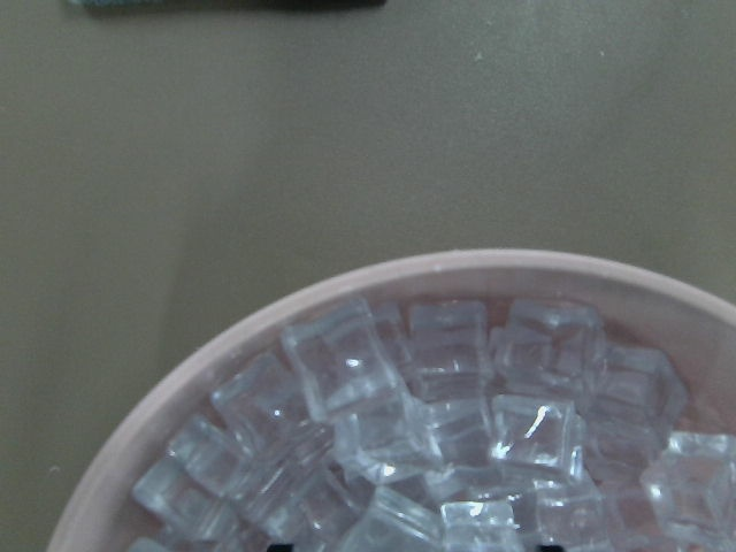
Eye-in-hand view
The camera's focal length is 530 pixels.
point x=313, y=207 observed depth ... 203 millimetres
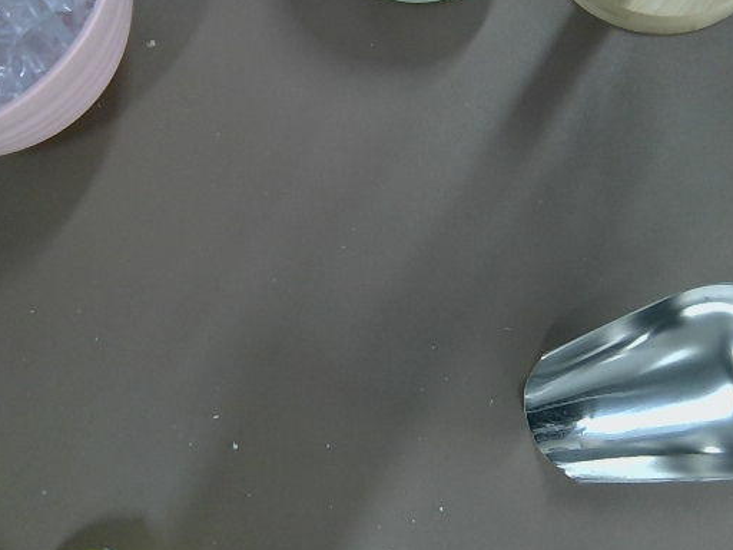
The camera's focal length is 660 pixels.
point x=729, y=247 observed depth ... 379 millimetres
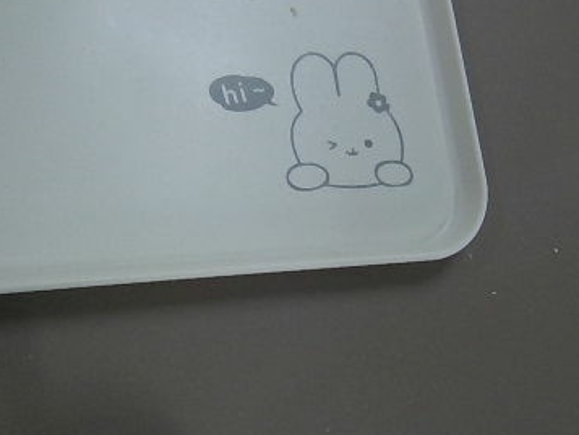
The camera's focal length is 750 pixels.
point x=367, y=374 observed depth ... 305 millimetres
